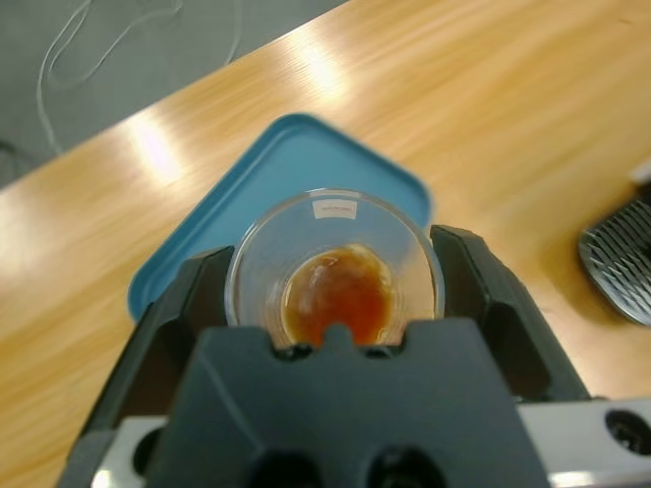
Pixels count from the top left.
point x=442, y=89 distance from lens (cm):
29
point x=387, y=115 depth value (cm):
28
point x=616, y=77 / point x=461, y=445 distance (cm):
40
